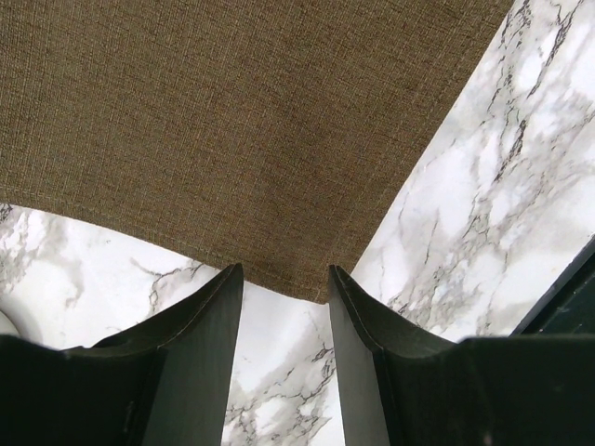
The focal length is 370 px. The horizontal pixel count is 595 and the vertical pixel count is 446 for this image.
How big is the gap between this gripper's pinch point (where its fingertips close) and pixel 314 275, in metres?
0.056

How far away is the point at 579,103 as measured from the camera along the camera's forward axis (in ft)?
0.537

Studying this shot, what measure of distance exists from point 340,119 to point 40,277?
0.191m

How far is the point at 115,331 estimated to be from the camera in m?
0.225

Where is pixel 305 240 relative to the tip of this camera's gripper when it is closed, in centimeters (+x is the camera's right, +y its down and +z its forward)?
(0.9, -1.2, 4.4)

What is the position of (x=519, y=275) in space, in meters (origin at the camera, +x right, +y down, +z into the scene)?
(0.124, 0.027, 0.204)

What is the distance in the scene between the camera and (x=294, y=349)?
9.09 inches

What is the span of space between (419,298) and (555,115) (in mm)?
114

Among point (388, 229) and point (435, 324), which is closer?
point (388, 229)

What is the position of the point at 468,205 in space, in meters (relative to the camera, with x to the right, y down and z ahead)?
(0.086, -0.011, 0.186)

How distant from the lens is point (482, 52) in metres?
0.154

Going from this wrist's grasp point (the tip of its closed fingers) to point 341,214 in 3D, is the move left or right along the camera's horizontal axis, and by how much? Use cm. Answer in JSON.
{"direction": "right", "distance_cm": 2.8}

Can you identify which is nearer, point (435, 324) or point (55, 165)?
point (55, 165)

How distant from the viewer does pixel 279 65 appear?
157 mm

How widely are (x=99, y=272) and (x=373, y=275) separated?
15.6 cm

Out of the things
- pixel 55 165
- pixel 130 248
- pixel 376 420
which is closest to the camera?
pixel 376 420

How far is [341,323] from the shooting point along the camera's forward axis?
99mm

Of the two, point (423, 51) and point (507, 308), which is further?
point (507, 308)

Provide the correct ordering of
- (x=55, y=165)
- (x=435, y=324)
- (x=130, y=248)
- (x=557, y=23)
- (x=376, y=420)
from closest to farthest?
(x=376, y=420)
(x=557, y=23)
(x=55, y=165)
(x=130, y=248)
(x=435, y=324)

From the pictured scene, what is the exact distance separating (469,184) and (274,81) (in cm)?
10.7

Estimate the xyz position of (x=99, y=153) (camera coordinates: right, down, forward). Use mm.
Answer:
(-98, -36, 176)

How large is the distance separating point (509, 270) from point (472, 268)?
21 mm

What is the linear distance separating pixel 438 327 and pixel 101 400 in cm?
20.8

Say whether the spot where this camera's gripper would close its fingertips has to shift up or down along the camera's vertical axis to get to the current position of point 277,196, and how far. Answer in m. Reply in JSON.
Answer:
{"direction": "up", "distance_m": 0.034}

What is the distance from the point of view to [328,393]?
0.248 m

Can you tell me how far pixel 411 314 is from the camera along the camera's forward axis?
8.54 inches

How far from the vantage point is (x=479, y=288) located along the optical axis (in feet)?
0.683
